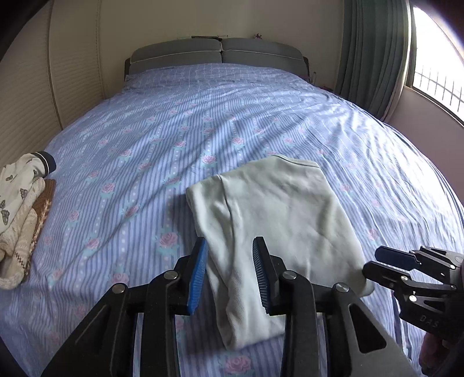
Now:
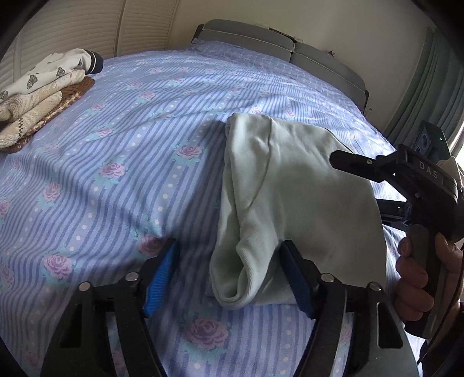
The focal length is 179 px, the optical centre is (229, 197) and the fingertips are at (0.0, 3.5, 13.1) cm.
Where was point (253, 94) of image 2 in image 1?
[197, 137]
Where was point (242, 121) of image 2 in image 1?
[198, 193]
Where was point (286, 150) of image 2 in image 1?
[244, 202]
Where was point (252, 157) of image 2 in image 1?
[218, 228]
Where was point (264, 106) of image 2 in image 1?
[212, 147]
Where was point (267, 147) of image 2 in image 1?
[227, 209]
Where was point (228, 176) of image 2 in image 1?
[206, 254]
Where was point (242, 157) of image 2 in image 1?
[211, 232]
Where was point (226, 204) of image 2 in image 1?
[213, 278]
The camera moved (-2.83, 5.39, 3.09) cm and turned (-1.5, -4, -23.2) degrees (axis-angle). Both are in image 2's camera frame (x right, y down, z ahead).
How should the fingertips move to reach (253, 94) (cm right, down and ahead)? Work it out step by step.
Same point in image 1: (197, 137)
Lens distortion: too large to triangulate
Estimated depth ≈ 27.6 cm
Right of the camera ≈ 4.1 cm
Down from the camera ≈ -18.1 cm
From the fingertips = (right, down, depth) - fingertips = (4.1, -18.1, 27.6) - (0.0, 3.5, 13.1) = (4.1, -21.6, 14.5) cm
Between the fingers? no
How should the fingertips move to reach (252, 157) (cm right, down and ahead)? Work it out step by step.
Same point in image 1: (218, 228)
Lens distortion: small
Corrected for the turn = (218, 228) rotated by (1.5, 4, 23.2) degrees = (220, 219)
Disparity in y = 219 - 157 = 62 px
Pixels from centre = 219 - 197 = 22 px
Depth = (focal length * move down - pixels from centre * move ahead) / disparity = (179 * 5.39 - 22 * 3.09) / 62 = (964.81 - 67.98) / 62 = 896.83 / 62 = 14.5 cm
Right of the camera = (x - centre x) * depth / focal length = (252 - 229) * 14.5 / 179 = 1.9 cm
Down from the camera = (y - centre y) * depth / focal length = (157 - 197) * 14.5 / 179 = -3.2 cm
From the fingertips = (right, down, depth) - fingertips = (1.9, -3.2, 14.5) - (0.0, 3.5, 13.1) = (1.9, -6.7, 1.4) cm
Between the fingers? no
